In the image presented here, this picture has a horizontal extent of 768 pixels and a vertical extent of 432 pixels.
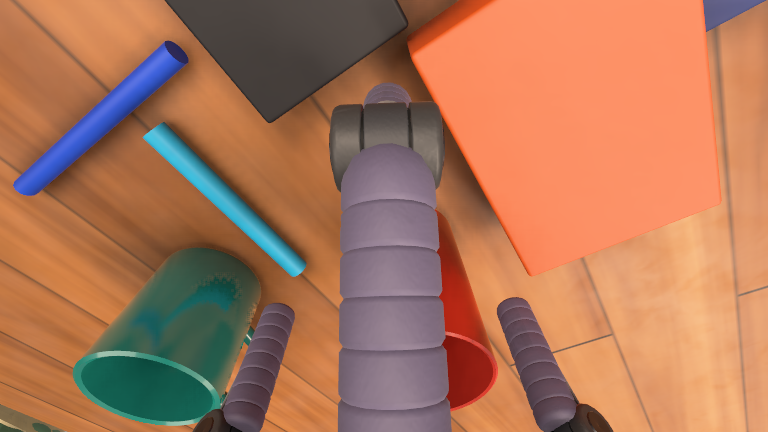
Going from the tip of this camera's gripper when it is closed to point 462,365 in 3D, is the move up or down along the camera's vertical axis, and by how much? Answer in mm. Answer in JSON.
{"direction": "down", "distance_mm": 60}

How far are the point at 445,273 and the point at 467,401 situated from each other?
61mm

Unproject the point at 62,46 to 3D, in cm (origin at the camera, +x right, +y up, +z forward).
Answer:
(-15.8, 8.3, 16.7)

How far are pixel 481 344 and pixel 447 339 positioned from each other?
5.8 centimetres

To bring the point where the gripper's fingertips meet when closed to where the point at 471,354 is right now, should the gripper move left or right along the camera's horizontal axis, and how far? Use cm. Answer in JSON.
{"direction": "right", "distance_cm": 4.0}

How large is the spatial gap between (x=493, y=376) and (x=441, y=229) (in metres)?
0.081

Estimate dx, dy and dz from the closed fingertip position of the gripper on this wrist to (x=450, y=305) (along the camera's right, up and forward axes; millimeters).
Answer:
(25, -22, 11)

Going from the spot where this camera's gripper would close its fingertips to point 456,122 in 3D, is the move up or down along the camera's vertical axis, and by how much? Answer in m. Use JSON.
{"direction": "up", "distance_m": 0.053}

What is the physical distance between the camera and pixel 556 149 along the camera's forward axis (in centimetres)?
14.1

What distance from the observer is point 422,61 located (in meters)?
0.122

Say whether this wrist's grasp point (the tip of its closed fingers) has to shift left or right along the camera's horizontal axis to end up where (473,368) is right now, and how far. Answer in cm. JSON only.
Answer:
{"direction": "right", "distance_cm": 4.0}

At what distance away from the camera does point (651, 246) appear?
23.2 cm

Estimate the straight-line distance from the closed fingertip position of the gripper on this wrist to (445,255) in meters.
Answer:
0.051

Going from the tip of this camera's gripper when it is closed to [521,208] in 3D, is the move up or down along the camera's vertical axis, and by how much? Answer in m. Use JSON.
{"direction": "up", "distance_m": 0.019}

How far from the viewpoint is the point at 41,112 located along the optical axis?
0.186m

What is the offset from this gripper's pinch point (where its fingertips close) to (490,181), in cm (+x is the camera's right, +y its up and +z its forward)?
(4.3, 3.1, 1.8)

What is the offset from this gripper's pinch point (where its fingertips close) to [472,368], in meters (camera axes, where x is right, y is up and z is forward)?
(0.040, -0.059, 0.035)

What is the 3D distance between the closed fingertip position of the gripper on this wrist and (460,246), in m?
0.115

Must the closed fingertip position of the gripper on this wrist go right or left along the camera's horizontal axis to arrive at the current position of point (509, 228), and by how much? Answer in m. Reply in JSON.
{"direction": "right", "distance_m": 0.057}

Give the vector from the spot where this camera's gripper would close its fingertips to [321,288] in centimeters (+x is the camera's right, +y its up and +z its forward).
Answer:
(-5.1, -4.0, 12.9)
